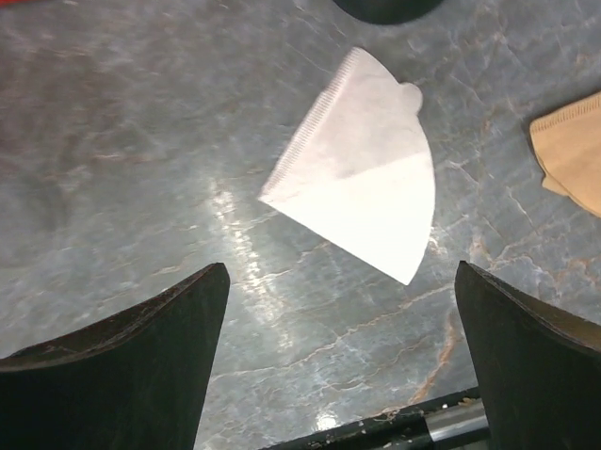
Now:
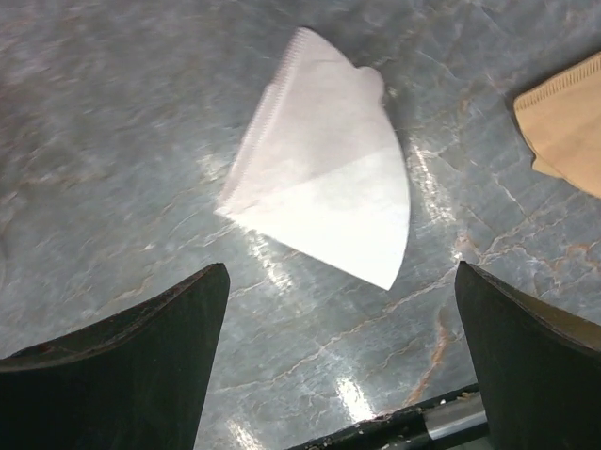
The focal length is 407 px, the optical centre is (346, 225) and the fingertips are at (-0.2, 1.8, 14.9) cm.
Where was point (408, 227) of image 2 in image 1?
[430, 228]
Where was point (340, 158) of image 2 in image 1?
[377, 160]
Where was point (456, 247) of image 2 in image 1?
[470, 251]
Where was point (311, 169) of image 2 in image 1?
[350, 168]
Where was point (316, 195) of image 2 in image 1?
[351, 191]
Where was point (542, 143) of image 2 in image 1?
[552, 162]
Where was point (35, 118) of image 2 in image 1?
[114, 102]
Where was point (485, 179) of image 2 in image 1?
[500, 191]
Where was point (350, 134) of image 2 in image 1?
[389, 139]
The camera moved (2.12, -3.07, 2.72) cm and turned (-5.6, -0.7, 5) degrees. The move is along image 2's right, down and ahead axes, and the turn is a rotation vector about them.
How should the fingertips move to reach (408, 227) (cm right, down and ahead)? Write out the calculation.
Same point in image 1: (430, 228)
Lens distortion: small
Corrected for the turn = (430, 228) rotated by (5.6, 0.7, -5) degrees = (434, 180)
Shift in y = 180 − 227 = -47 px
Pixels from centre = 180 − 225 = -45 px
Depth = (focal length × move down − pixels from centre × move ahead) / shift = (407 × (-3.07) − (-45) × 2.72) / (-47) = (-1249.49 − (-122.4)) / (-47) = -1127.09 / (-47) = 24.0 cm
Right of the camera = (x − centre x) × depth / focal length = (408 − 346) × 24.0 / 407 = 3.7 cm
Down from the camera = (y − centre y) × depth / focal length = (227 − 225) × 24.0 / 407 = 0.1 cm
Offset = (right, down, depth) − fingertips = (3.7, 0.1, 24.0) − (-0.2, 1.8, 14.9) = (3.9, -1.7, 9.1) cm
Would the fingertips close on that exact spot? no
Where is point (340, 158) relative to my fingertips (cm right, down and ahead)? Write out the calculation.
Same point in image 1: (377, 160)
Lens distortion: small
Corrected for the turn = (377, 160) rotated by (5.6, 0.7, -5) degrees = (375, 116)
Shift in y = 116 − 158 = -42 px
Pixels from centre = 116 − 225 = -109 px
Depth = (focal length × move down − pixels from centre × move ahead) / shift = (407 × (-3.07) − (-109) × 2.72) / (-42) = (-1249.49 − (-296.48)) / (-42) = -953.01 / (-42) = 22.7 cm
Right of the camera = (x − centre x) × depth / focal length = (340 − 346) × 22.7 / 407 = -0.3 cm
Down from the camera = (y − centre y) × depth / focal length = (158 − 225) × 22.7 / 407 = -3.7 cm
Offset = (right, down, depth) − fingertips = (-0.3, -3.7, 22.7) − (-0.2, 1.8, 14.9) = (-0.1, -5.5, 7.8) cm
Would the fingertips close on that exact spot? no
